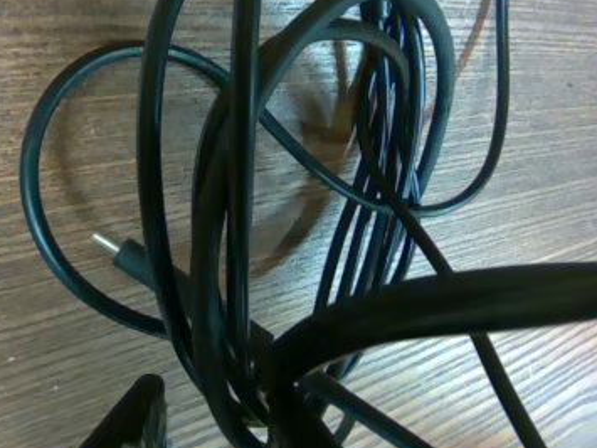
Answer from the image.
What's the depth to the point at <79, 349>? 13.1 cm
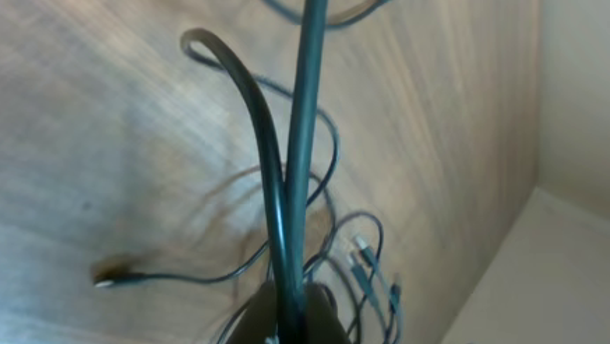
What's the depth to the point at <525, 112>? 70.7 cm
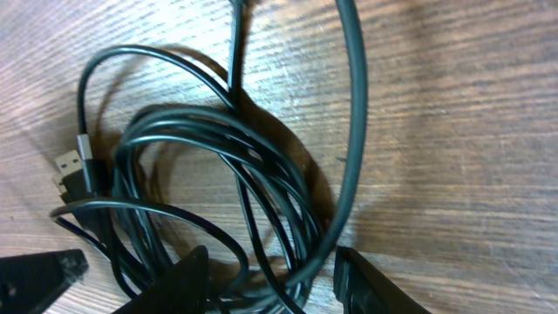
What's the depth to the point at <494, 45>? 6.8 cm
